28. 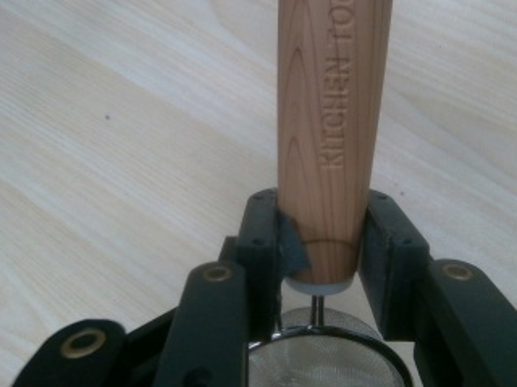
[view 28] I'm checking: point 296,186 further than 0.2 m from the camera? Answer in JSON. {"result": false}
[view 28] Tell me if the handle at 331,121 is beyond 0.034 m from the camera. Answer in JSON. {"result": true}
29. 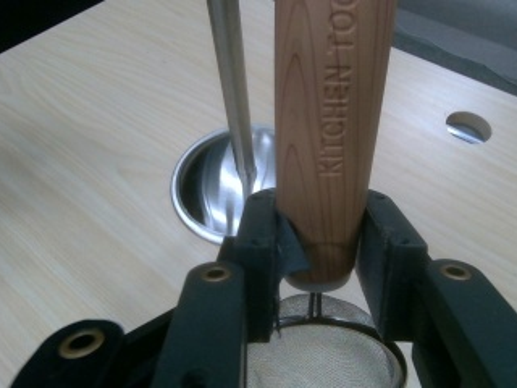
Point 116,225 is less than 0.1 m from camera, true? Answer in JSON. {"result": false}
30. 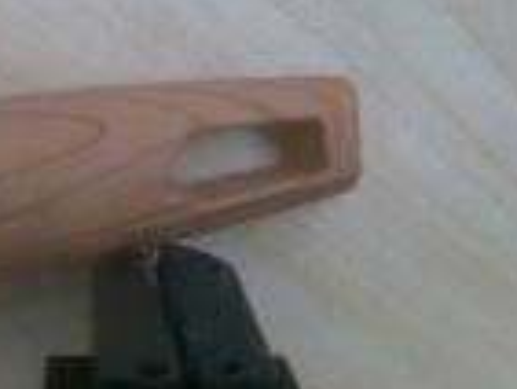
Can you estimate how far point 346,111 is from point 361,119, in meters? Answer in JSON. {"result_m": 0.010}
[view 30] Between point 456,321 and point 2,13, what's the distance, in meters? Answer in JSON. {"result_m": 0.090}
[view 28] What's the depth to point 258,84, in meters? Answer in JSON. {"result_m": 0.187}
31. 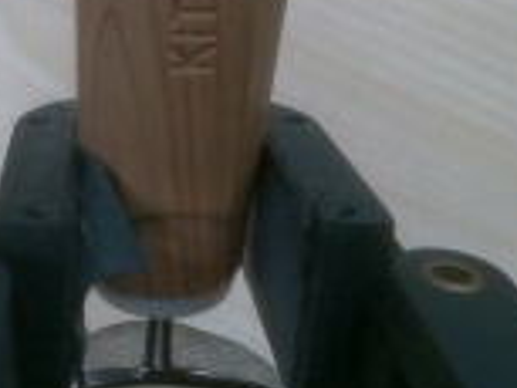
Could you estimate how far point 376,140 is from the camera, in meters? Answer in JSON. {"result_m": 0.248}
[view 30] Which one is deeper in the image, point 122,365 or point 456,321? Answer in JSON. {"result": "point 456,321"}
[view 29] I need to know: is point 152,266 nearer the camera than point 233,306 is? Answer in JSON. {"result": false}
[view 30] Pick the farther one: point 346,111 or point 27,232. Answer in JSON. {"result": "point 346,111"}
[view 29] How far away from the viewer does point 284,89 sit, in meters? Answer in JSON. {"result_m": 0.077}
